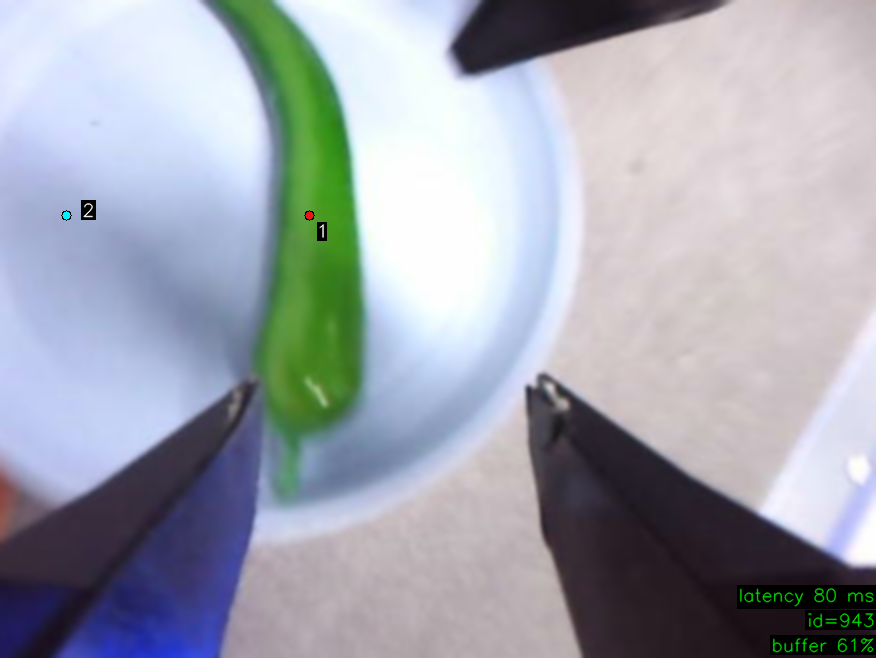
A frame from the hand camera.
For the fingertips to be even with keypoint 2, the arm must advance fifteen centimetres.
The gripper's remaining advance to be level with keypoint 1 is fourteen centimetres.
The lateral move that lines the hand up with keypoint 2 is eleven centimetres left.
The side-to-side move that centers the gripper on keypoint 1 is three centimetres left.
